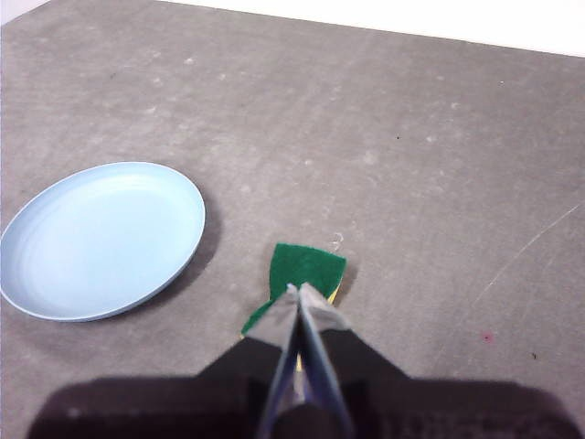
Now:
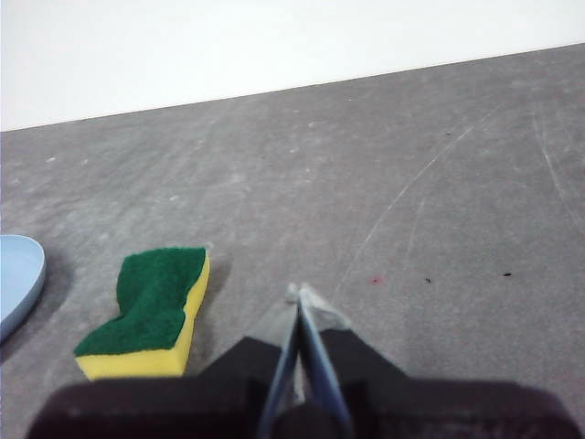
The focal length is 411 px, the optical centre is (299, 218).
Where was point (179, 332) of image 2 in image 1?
hidden
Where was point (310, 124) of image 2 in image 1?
[453, 105]
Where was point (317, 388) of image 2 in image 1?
on the gripper
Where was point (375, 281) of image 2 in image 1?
[486, 338]
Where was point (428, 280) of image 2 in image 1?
[534, 355]
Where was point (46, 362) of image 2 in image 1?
[206, 312]
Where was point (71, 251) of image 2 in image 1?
[218, 196]
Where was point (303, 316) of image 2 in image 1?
on the gripper
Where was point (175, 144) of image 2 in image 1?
[310, 85]
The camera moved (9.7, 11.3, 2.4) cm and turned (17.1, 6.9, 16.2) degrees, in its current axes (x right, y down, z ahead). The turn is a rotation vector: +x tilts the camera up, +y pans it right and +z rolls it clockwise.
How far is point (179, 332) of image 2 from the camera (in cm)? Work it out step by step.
Match in image 1: hidden, so can't triangulate
Estimated depth ≈ 25.6 cm
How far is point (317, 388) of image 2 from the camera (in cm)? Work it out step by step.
Match in image 1: it moves with the camera, so can't triangulate
Estimated depth ≈ 9.8 cm
